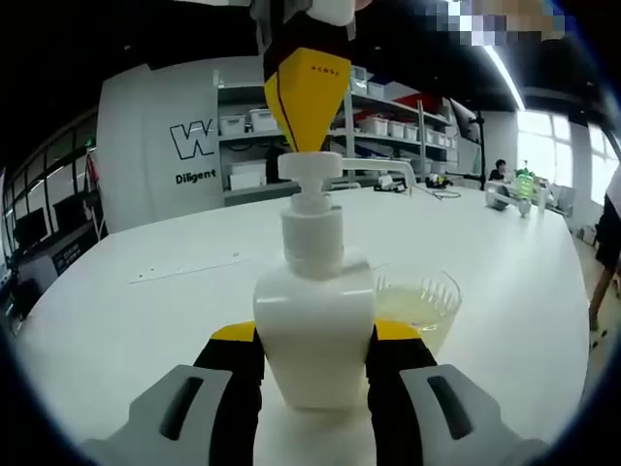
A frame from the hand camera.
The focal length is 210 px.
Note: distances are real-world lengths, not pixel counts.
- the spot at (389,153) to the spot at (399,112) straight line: 0.7 m.
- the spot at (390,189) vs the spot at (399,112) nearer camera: The spot at (390,189).
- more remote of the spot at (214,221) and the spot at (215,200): The spot at (215,200).
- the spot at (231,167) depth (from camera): 2.1 m.
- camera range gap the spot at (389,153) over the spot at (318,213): 3.0 m.
